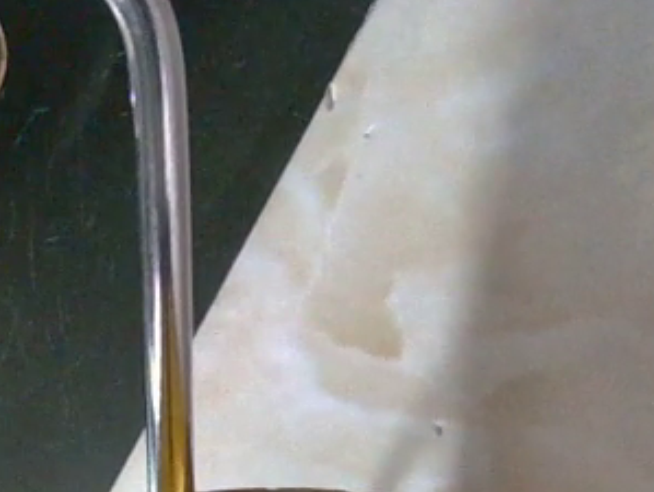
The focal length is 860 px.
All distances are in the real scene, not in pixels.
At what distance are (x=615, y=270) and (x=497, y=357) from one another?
0.60 inches

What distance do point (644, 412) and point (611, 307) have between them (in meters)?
0.010

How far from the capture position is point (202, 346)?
4.77 inches

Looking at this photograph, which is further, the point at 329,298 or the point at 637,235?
the point at 329,298

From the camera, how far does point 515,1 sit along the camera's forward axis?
0.094 metres

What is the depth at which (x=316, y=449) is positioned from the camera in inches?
4.22

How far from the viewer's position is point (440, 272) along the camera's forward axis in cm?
9.8

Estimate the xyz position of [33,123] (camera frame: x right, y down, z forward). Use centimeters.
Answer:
(-3.3, -1.4, 9.6)

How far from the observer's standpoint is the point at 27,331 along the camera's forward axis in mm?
112

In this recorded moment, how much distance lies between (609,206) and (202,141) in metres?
0.048

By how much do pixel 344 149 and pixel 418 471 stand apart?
4.0 cm

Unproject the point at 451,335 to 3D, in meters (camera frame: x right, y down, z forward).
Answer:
(0.014, 0.010, 0.096)

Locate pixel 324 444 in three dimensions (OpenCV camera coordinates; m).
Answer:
(0.000, 0.025, 0.107)

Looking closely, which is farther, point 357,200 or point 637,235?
point 357,200

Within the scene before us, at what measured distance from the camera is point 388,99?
0.340 ft

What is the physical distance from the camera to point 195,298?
0.387 ft

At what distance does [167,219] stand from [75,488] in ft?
0.228

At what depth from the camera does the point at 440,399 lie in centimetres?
9.7

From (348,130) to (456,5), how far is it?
19mm

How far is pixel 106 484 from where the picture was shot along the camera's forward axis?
0.440 feet

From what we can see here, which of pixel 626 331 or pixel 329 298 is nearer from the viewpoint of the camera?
pixel 626 331
